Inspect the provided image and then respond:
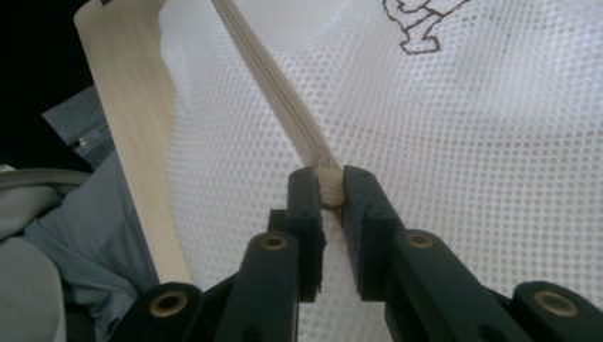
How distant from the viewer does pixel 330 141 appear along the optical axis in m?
0.140

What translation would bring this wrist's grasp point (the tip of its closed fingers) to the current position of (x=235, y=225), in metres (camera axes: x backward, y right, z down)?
(-0.025, -0.038, 0.018)

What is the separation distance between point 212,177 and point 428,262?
4.68 inches

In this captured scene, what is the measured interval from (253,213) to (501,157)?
0.127 meters

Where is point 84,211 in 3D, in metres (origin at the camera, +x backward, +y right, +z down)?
(-0.315, -0.222, 0.042)

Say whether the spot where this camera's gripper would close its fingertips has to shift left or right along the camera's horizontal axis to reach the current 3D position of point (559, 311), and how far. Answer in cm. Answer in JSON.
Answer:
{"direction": "right", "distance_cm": 3.5}

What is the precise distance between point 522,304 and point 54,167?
522 mm

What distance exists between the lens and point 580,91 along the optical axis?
148 mm

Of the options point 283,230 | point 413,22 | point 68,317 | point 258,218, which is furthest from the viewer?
point 68,317

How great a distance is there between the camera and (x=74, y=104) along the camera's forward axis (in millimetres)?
1402

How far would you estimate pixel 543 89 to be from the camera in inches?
6.07

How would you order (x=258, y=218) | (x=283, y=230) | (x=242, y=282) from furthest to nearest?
1. (x=258, y=218)
2. (x=283, y=230)
3. (x=242, y=282)

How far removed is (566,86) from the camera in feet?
0.494

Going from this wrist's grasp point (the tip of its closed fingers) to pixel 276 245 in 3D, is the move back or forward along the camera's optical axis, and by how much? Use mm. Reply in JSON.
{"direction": "back", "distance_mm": 41}

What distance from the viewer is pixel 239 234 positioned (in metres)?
0.135

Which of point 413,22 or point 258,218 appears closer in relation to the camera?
point 258,218

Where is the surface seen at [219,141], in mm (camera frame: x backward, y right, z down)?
(-161, -42, -15)

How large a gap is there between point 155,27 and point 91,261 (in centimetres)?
24.2

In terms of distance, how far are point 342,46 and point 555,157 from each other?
0.121m

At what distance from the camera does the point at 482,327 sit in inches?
1.86

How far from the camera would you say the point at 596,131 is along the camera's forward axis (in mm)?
144

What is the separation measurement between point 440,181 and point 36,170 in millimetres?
442

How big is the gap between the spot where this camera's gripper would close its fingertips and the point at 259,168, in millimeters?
36

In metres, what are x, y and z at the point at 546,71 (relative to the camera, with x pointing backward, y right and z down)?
(-0.155, 0.124, -0.050)

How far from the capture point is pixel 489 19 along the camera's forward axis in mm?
167

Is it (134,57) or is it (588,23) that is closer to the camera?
(588,23)
